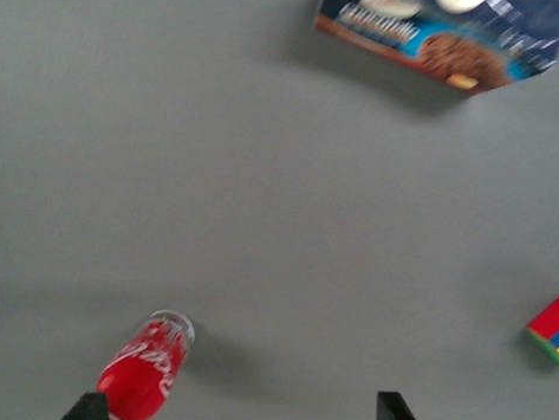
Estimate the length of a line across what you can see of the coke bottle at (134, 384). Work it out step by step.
Real size ≈ 5.2 cm
Edges: (110, 362), (161, 408)
Apparent size = √((161 − 110)² + (408 − 362)²) = 69 px
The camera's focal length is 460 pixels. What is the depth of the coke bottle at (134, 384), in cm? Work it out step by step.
Depth = focal length × real size ÷ apparent size = 460 × 5.2 ÷ 69 = 34.7 cm
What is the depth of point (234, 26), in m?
0.392
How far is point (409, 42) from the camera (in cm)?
33.8
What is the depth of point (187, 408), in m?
0.462
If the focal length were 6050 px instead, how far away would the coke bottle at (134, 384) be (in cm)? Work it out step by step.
Depth = focal length × real size ÷ apparent size = 6050 × 5.2 ÷ 69 = 455.9 cm
